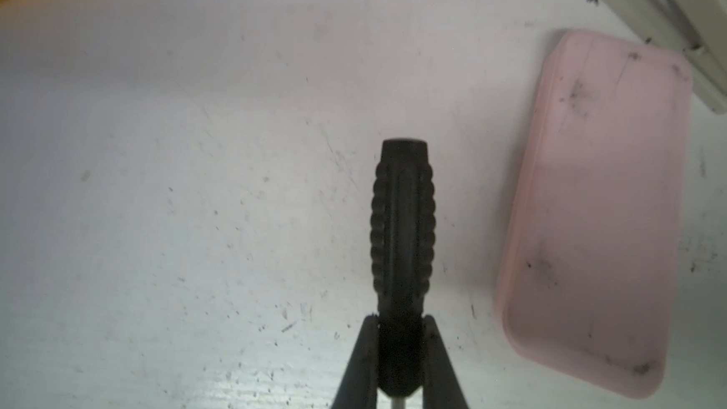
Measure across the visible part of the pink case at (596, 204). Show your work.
Physical size ≈ 19.7 cm
Edge pixels: (574, 376), (619, 39)
Apparent size = √((619 − 574)² + (376 − 39)²) = 340 px
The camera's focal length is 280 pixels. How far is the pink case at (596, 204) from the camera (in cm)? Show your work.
Distance = focal length × physical size / apparent size = 280 × 19.7 / 340 = 16.2 cm
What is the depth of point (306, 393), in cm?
17.5
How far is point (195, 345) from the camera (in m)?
0.183
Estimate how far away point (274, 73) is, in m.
0.225
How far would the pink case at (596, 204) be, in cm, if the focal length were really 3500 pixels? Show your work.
Distance = focal length × physical size / apparent size = 3500 × 19.7 / 340 = 202.8 cm
